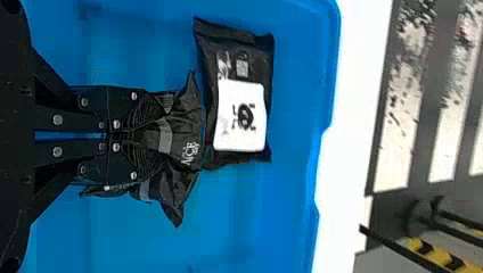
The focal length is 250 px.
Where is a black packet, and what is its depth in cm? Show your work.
Pixel: (237, 52)
Edges: (234, 29), (234, 163)
Span in pixels = 163 - 29 = 134 px
True span ≈ 12.7 cm
Distance = focal length · true span / span in pixels = 250 · 12.7 / 134 = 23.7 cm
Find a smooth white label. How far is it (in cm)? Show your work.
Pixel: (240, 131)
Edges: (238, 150), (243, 82)
Span in pixels = √((243 - 238)² + (150 - 82)²) = 68 px
True span ≈ 6.4 cm
Distance = focal length · true span / span in pixels = 250 · 6.4 / 68 = 23.5 cm
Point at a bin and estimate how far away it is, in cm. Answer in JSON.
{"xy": [109, 42], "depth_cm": 20.1}
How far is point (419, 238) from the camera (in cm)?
201.8
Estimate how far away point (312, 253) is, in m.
0.253
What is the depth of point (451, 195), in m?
2.260
